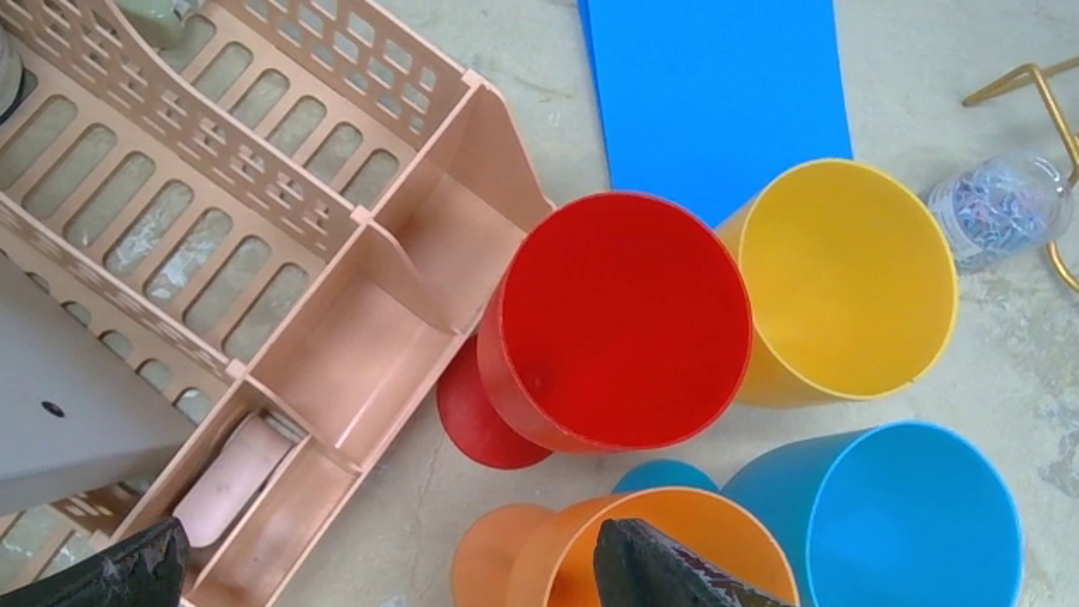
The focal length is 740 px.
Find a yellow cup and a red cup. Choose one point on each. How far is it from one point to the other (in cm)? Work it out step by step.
Yellow cup: pixel (835, 240), depth ≈ 28.2 cm
Red cup: pixel (602, 368), depth ≈ 29.3 cm
Gap in the image plane ≈ 10.1 cm
Depth gap = 29.3 - 28.2 = 1.1 cm
Total distance = √(gap in the image plane² + depth gap²) = √(10.1² + 1.1²) = 10.2 cm
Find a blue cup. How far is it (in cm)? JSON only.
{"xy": [884, 506], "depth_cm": 28.2}
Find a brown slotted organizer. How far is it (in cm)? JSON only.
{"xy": [305, 88], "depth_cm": 38.8}
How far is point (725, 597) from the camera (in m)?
0.102
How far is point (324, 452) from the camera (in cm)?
33.7
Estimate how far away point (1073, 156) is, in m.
0.453
